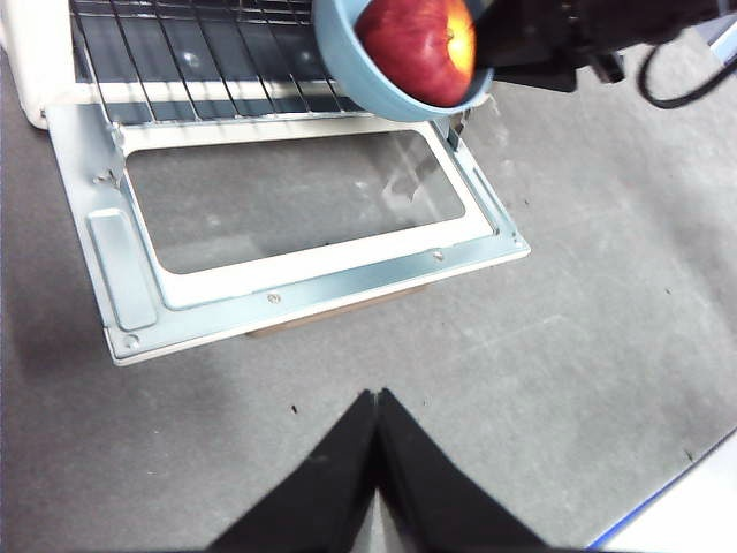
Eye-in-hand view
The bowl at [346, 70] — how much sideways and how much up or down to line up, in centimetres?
Translate 2.0 cm to the left and 7.7 cm up.
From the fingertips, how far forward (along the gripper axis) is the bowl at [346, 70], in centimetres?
Roughly 24.4 cm.
